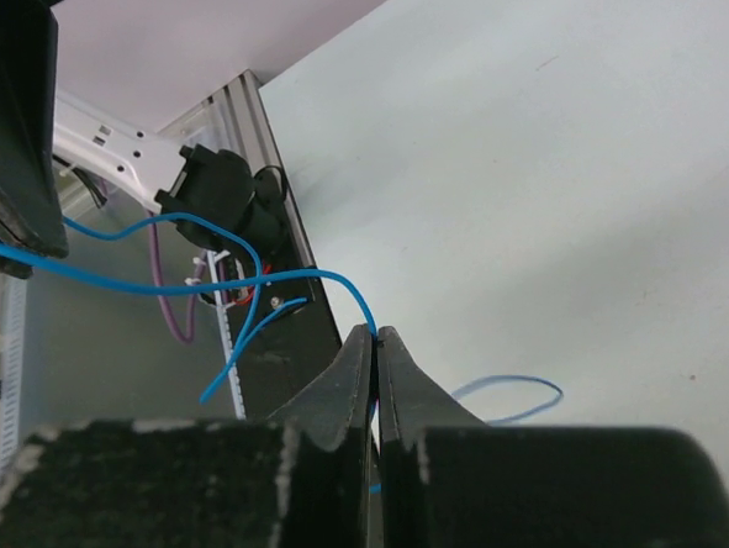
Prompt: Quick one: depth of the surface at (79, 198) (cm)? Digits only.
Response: 78.0

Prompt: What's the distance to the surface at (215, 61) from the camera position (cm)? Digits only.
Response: 69.2

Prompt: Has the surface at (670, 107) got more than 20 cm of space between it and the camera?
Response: yes

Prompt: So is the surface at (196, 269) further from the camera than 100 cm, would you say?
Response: no

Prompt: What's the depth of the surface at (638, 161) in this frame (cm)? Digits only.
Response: 41.6

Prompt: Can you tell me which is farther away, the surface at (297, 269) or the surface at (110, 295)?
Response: surface at (110, 295)

